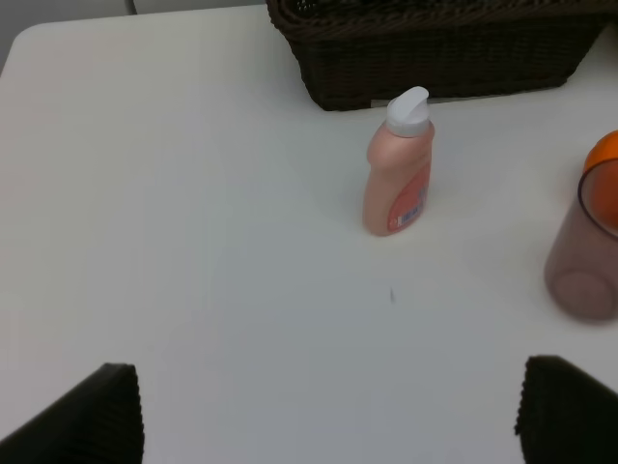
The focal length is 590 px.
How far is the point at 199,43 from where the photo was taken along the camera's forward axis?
2.154ft

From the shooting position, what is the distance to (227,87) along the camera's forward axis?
1.994 feet

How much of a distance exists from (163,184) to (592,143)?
15.05 inches

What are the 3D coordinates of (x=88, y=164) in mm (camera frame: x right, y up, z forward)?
(-204, 60, 551)

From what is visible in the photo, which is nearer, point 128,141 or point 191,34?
point 128,141

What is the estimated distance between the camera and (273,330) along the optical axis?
43.3 centimetres

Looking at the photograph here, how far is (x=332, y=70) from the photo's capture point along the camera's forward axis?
1.696ft

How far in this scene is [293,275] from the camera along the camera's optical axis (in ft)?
1.512

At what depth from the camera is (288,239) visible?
1.586 feet

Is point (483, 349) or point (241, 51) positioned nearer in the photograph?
point (483, 349)

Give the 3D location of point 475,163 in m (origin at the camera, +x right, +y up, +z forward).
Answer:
(0.148, 0.057, 0.520)

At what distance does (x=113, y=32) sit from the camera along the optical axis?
0.680m

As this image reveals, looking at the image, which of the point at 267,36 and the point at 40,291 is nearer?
the point at 40,291

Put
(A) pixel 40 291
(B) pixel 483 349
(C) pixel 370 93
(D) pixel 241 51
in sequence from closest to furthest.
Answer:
(B) pixel 483 349
(A) pixel 40 291
(C) pixel 370 93
(D) pixel 241 51

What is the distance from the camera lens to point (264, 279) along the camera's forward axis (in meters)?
0.461

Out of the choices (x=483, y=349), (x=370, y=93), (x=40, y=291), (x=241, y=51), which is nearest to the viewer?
(x=483, y=349)

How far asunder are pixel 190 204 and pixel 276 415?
205mm

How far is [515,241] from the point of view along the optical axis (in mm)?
467

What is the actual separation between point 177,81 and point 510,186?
1.150ft

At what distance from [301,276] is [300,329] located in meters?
0.045

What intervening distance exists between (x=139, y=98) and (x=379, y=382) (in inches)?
15.10

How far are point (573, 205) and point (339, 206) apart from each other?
0.190 meters

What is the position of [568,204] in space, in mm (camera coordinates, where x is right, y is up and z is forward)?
(213, 20, 485)
